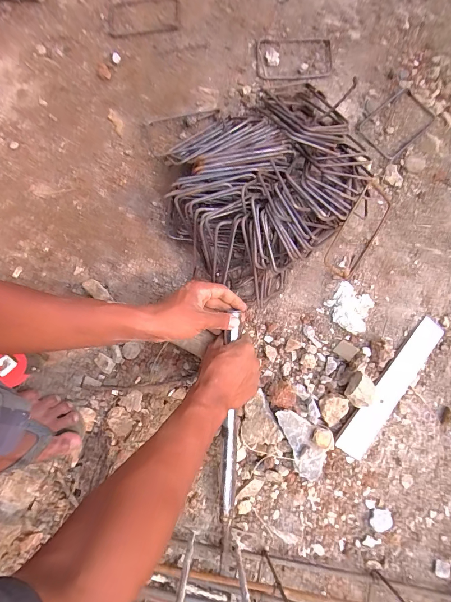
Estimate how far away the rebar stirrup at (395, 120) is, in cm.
60.9
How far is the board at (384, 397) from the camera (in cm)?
52.4
